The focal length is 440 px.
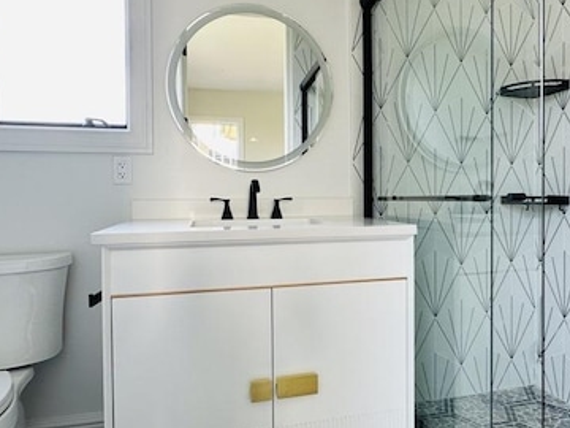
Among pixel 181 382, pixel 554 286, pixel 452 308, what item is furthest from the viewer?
pixel 554 286

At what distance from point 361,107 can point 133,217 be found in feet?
3.46

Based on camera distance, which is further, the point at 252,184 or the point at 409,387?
the point at 252,184

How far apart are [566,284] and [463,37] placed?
1.10 meters

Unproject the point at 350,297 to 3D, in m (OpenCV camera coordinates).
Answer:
(0.19, 0.24, 1.26)

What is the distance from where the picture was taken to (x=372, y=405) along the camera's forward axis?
1280mm

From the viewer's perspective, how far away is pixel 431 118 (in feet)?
4.88

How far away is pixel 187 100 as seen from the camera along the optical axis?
1755 mm

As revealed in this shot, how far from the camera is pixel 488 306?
1.25 metres

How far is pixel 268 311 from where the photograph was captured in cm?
121

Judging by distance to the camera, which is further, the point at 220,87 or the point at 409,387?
the point at 220,87

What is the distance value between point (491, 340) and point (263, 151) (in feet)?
3.56

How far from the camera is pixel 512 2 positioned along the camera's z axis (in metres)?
1.13

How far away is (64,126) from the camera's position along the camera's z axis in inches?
67.7

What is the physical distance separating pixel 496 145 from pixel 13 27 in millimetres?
1800

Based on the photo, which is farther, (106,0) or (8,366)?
(106,0)

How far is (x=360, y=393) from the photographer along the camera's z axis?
4.17 ft

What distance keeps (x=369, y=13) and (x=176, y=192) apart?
113 cm

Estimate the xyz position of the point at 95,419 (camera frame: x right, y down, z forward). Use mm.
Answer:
(-707, 771, 1714)

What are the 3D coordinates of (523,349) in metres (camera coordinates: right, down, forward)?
(0.67, 0.38, 1.20)

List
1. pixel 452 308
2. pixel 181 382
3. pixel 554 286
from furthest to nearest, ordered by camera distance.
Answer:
pixel 554 286, pixel 452 308, pixel 181 382

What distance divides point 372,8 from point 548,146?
925mm

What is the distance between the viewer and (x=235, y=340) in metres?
1.19
